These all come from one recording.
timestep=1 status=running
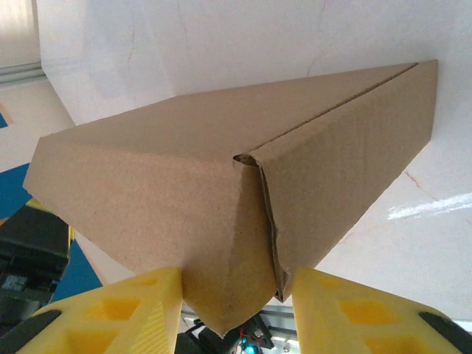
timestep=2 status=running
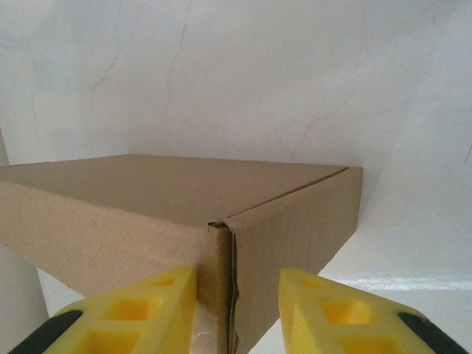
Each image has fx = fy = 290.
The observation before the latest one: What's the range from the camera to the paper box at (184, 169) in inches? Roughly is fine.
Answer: I'd say 4 inches.
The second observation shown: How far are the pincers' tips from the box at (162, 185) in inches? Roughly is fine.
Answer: Roughly 3 inches.
